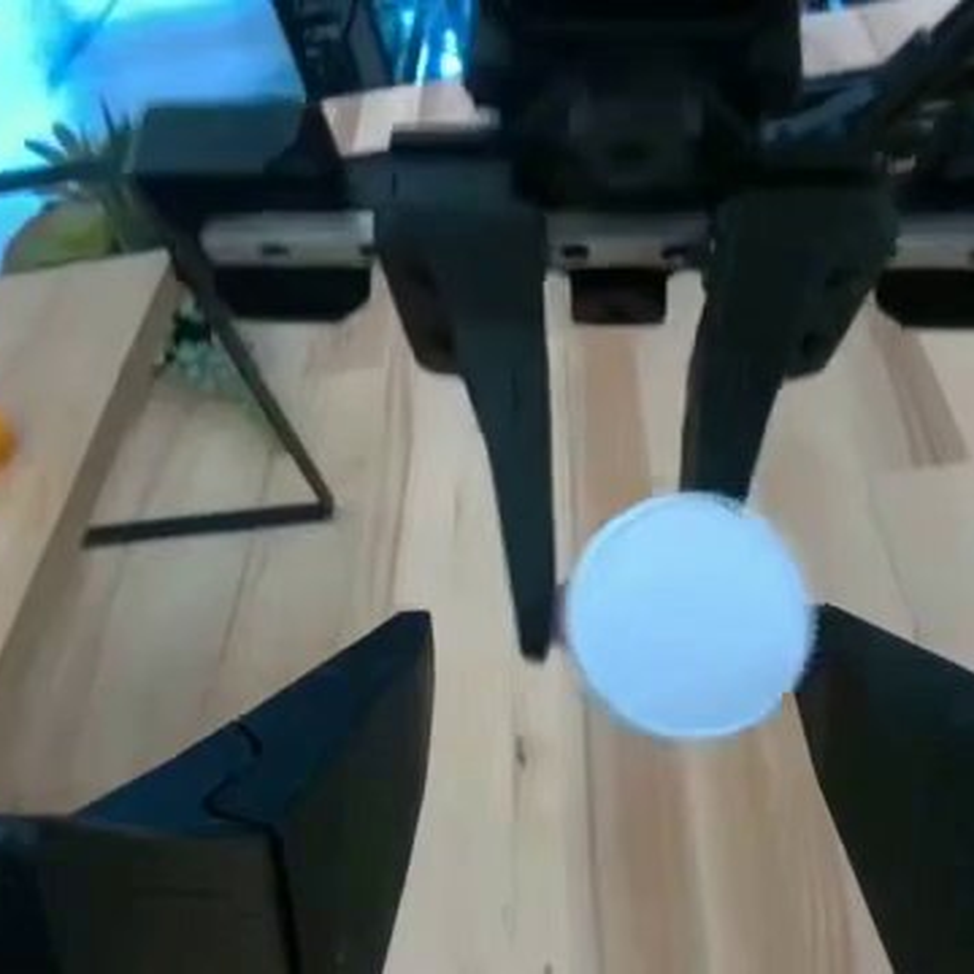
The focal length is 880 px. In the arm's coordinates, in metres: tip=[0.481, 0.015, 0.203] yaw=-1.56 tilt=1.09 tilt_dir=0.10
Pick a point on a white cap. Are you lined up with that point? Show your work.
White cap: pixel (688, 596)
Spot straight below the gripper: (612, 648)
Gap right in the picture ≈ 0.009 m
Gap up in the picture ≈ -0.005 m (as if seen from straight overhead; perspective puts the point's pixel above the landing spot)
Picture right, in the arm's axes = (cos(yaw), sin(yaw)) = (cos(-1.56), sin(-1.56)) = (0.011, -1.000)
Picture up, in the arm's axes = (-sin(yaw), cos(yaw)) = (1.000, 0.011)
Move = gap right × picture right + gap up × picture up = 0.009 × (0.011, -1.000) + (-0.005) × (1.000, 0.011) = (-0.005, -0.009) m
New position = tip + move = (0.481, 0.015) + (-0.005, -0.009) = (0.476, 0.006) m
Length of the move = √((-0.005)² + (-0.009)²) = 0.010 m
Lined up (within 0.02 m)? 0.010 < 0.02, so yes
